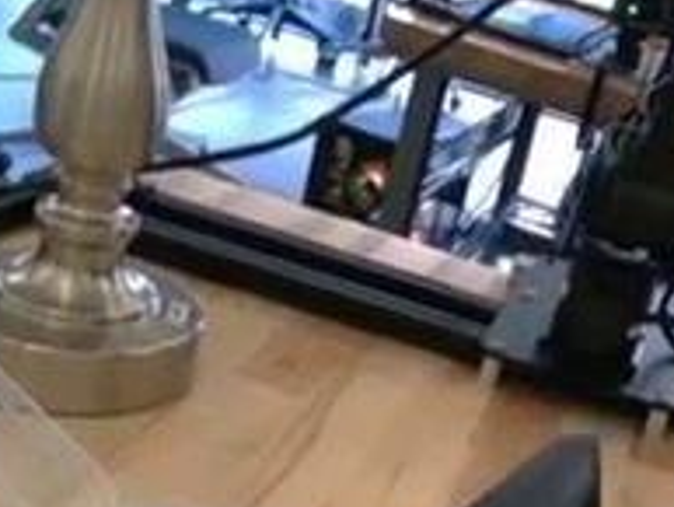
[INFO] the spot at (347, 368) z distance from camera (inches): 26.7
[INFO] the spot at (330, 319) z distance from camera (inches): 29.1
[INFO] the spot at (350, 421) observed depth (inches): 24.3
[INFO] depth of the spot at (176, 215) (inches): 31.9
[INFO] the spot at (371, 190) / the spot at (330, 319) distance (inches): 78.7
